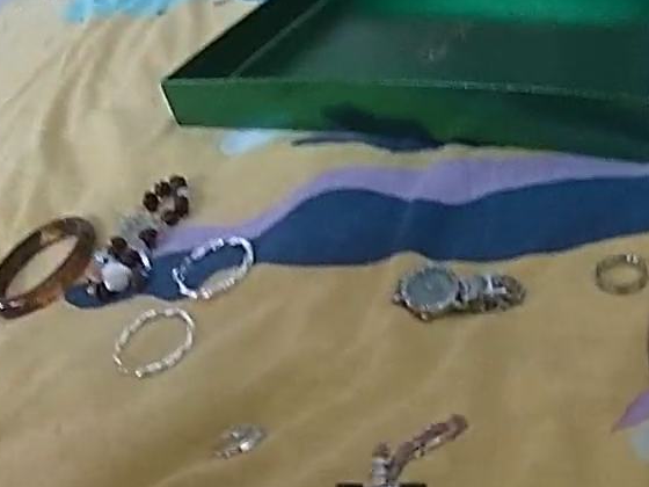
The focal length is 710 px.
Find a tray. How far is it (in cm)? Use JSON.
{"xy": [536, 48], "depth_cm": 41.0}
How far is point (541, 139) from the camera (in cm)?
32.7
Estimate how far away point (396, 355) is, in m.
0.266
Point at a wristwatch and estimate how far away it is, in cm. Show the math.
Pixel: (425, 293)
Endpoints: (393, 298), (515, 279)
Span in the image = √((515 − 393)² + (298 − 279)²) = 123 px
Actual span ≈ 5.0 cm
Depth = focal length × actual span / span in the image = 710 × 5.0 / 123 = 28.9 cm
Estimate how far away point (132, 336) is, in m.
0.315
